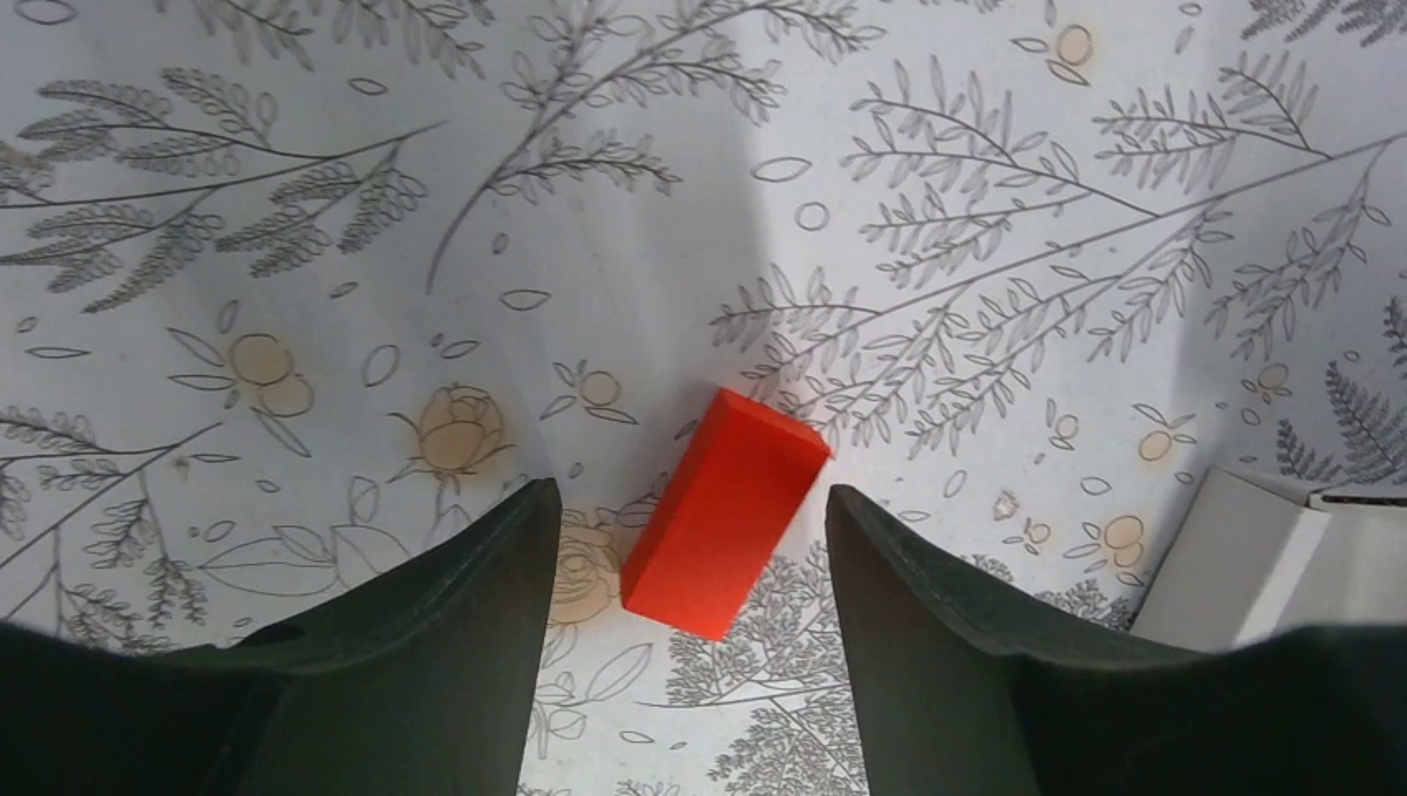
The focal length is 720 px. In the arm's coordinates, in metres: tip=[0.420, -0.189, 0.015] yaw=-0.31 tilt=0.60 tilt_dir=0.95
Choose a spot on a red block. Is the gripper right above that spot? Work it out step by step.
Red block: at (754, 456)
Going straight down, the gripper lands at: (696, 495)
Offset right in the picture ≈ 0.011 m
Offset up in the picture ≈ 0.010 m
Picture right, in the arm's axes = (cos(yaw), sin(yaw)) = (cos(-0.31), sin(-0.31)) = (0.952, -0.305)
Picture up, in the arm's axes = (-sin(yaw), cos(yaw)) = (0.305, 0.952)
Move = offset right × picture right + offset up × picture up = 0.011 × (0.952, -0.305) + 0.010 × (0.305, 0.952) = (0.014, 0.006) m
New position = tip + move = (0.420, -0.189) + (0.014, 0.006) = (0.434, -0.183) m
Distance to move = √(0.014² + 0.006²) = 0.015 m
Lined up (within 0.02 m)? 0.015 < 0.02, so yes
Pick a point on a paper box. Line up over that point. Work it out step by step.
Paper box: at (1286, 556)
Going straight down, the gripper lands at: (696, 495)
Offset right in the picture ≈ 0.132 m
Offset up in the picture ≈ -0.018 m
Picture right, in the arm's axes = (cos(yaw), sin(yaw)) = (cos(-0.31), sin(-0.31)) = (0.952, -0.305)
Picture up, in the arm's axes = (-sin(yaw), cos(yaw)) = (0.305, 0.952)
Move = offset right × picture right + offset up × picture up = 0.132 × (0.952, -0.305) + (-0.018) × (0.305, 0.952) = (0.120, -0.057) m
New position = tip + move = (0.420, -0.189) + (0.120, -0.057) = (0.540, -0.246) m
Distance to move = √(0.120² + (-0.057)²) = 0.133 m
Lined up before moving (within 0.02 m)? 0.133 ≥ 0.02, so no
